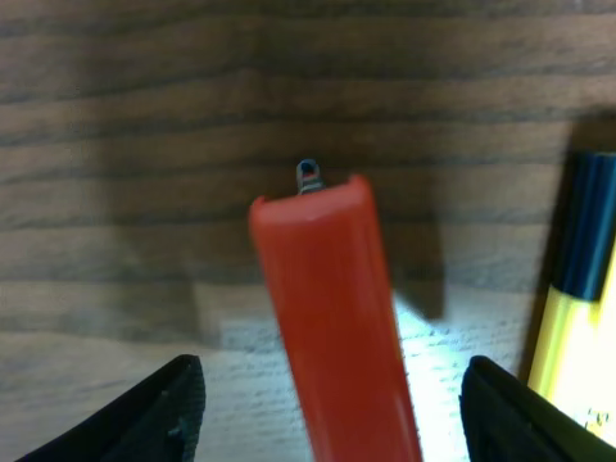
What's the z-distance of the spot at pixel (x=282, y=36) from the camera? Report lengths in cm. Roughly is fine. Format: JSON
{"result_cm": 9}
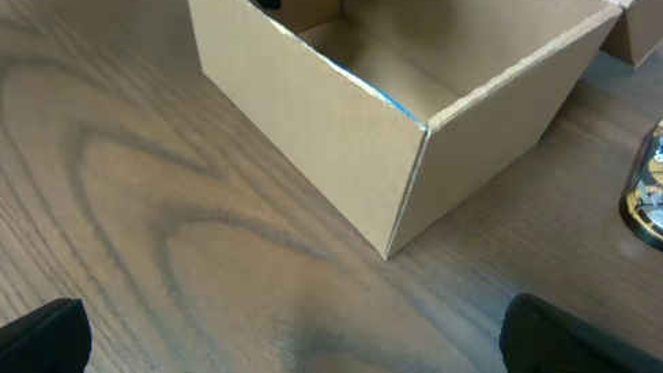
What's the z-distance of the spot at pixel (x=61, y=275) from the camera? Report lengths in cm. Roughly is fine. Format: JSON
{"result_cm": 22}
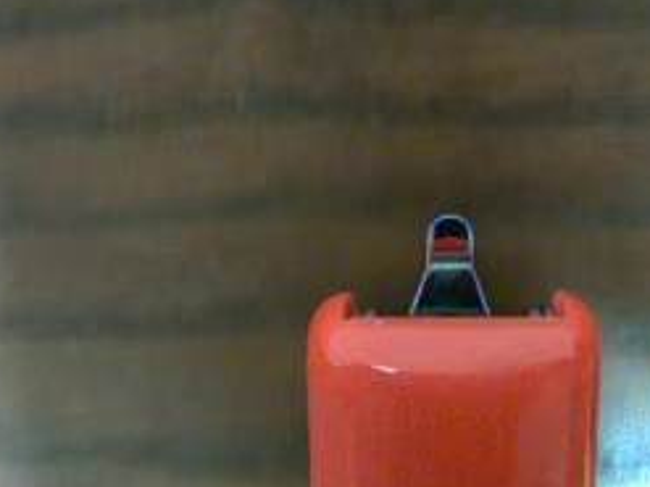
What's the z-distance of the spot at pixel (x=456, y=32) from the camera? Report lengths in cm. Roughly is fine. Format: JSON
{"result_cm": 8}
